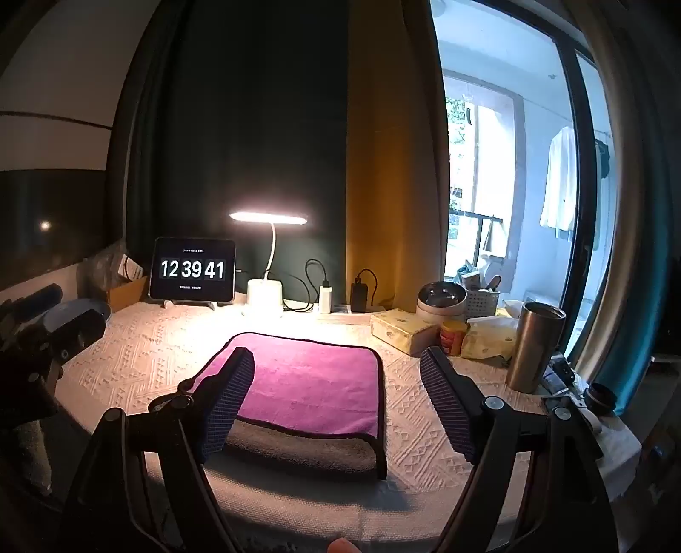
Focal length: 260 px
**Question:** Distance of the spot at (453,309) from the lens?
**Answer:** 21.1 in

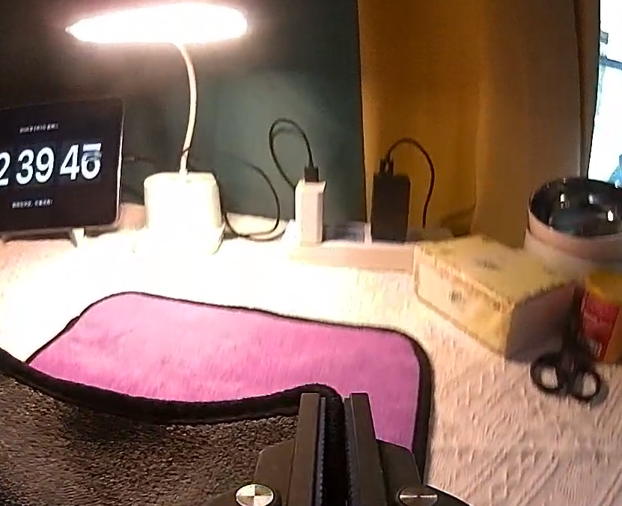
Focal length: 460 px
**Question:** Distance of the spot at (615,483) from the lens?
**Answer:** 8.1 in

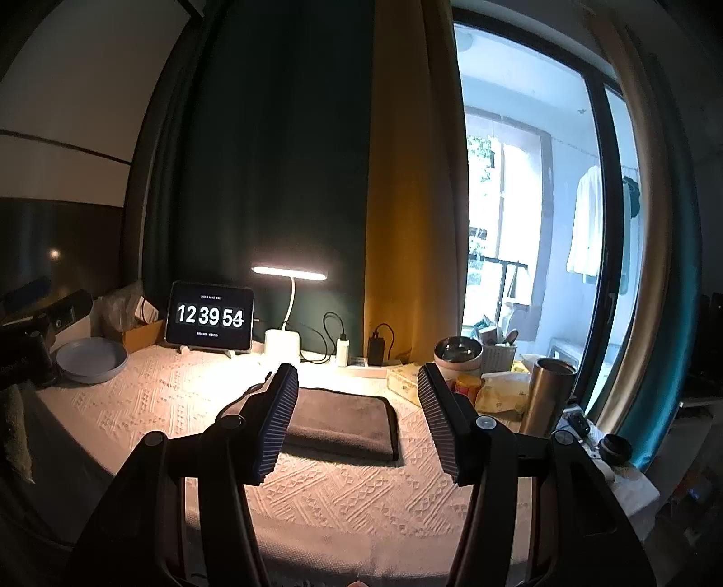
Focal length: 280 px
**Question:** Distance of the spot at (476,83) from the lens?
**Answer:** 69.9 in

